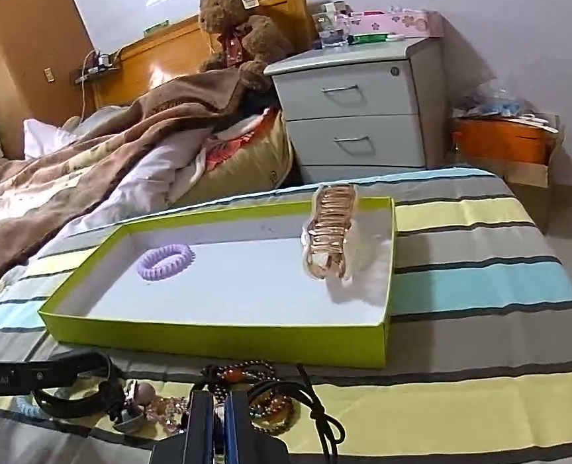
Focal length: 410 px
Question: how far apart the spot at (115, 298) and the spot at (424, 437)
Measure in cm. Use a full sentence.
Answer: The straight-line distance between the spot at (115, 298) and the spot at (424, 437) is 28.2 centimetres.

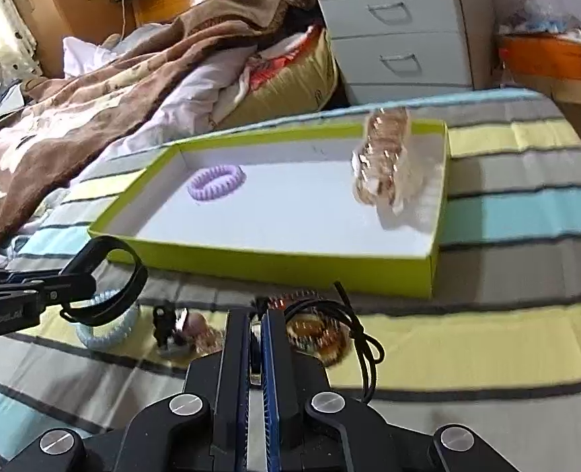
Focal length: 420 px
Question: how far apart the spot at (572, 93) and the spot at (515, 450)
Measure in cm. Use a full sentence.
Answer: The straight-line distance between the spot at (572, 93) and the spot at (515, 450) is 110.8 centimetres.

